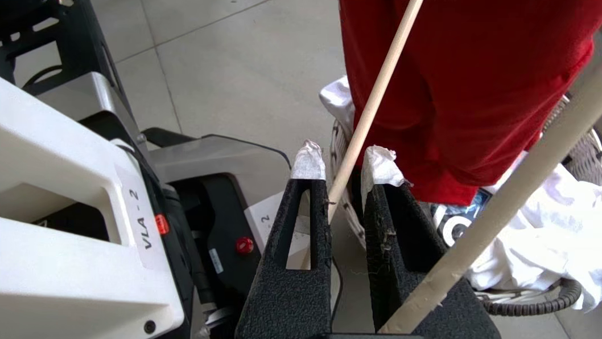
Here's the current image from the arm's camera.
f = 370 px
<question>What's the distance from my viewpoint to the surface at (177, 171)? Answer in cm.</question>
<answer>Looks like 65.3 centimeters.</answer>
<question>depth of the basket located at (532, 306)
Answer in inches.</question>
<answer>About 14.5 inches from the camera.</answer>
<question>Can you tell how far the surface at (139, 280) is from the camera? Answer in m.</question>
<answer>It's 0.293 meters away.</answer>
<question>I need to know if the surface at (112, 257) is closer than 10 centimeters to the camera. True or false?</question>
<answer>false</answer>
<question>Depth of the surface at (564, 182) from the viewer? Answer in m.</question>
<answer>Looks like 0.455 meters.</answer>
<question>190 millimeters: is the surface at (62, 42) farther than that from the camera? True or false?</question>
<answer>true</answer>
